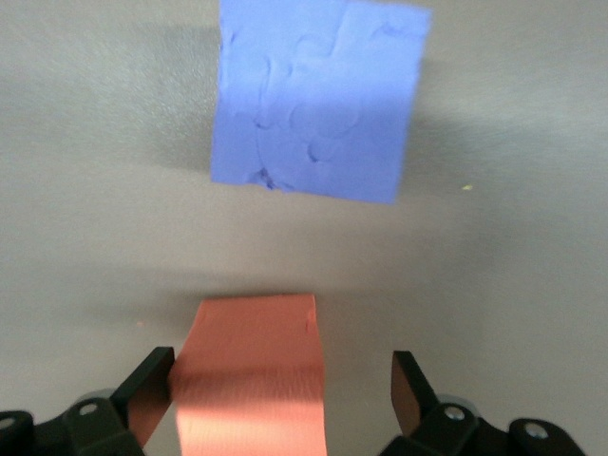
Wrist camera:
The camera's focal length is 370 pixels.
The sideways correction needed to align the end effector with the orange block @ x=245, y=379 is 1.3 cm left.
